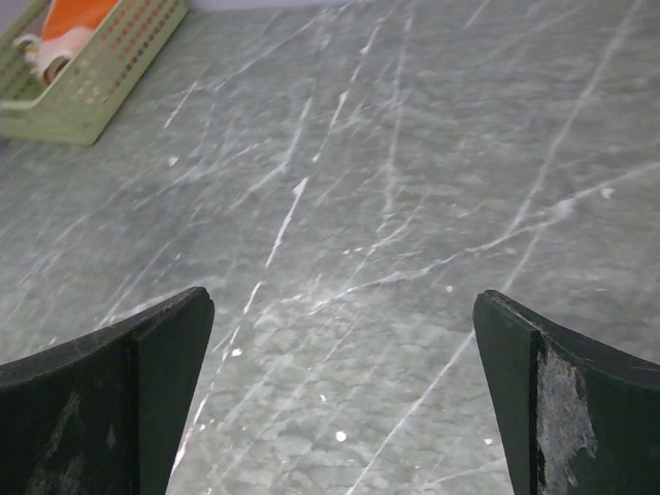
What's the camera depth reading for the spot at (342, 476), in cm? Its depth is about 29.4cm.
In this picture, how far from the camera is the spot at (603, 422), in cm? The spot at (603, 422) sits about 6.8cm away.
Please compute the straight-line distance between the spot at (111, 374) and the spot at (514, 388). [cm] Close to 9.2cm.
